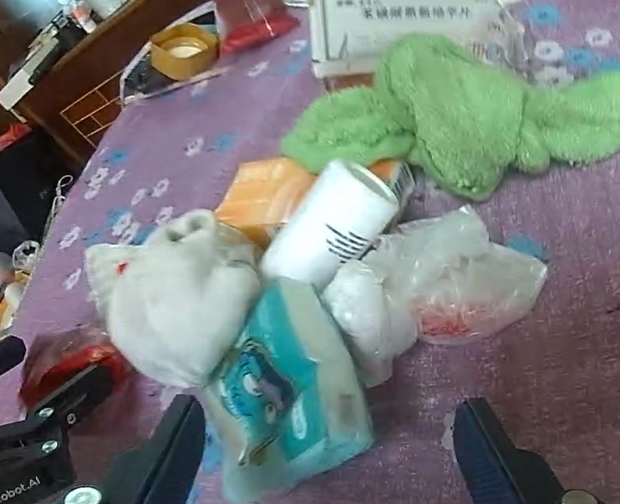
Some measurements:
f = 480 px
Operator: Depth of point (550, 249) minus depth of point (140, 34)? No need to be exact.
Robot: approx. -73cm
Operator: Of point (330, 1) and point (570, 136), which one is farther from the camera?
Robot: point (330, 1)
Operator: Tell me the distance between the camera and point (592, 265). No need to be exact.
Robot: approx. 15cm
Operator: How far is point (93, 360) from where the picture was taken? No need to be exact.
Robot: approx. 23cm
